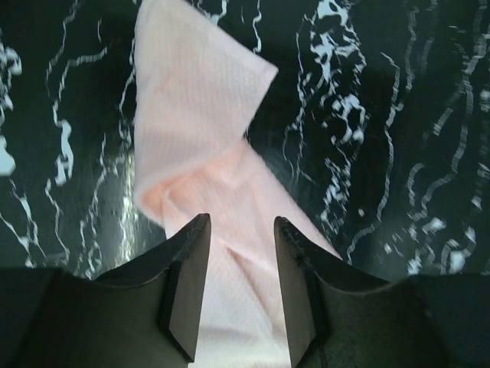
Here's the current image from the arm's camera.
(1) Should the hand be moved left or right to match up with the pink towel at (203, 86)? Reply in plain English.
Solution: Left, as far as I can tell.
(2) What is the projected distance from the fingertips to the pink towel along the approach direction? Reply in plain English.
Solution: Approximately 133 millimetres.
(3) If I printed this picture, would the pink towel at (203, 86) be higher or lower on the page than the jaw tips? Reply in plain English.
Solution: The pink towel at (203, 86) is higher in the picture.
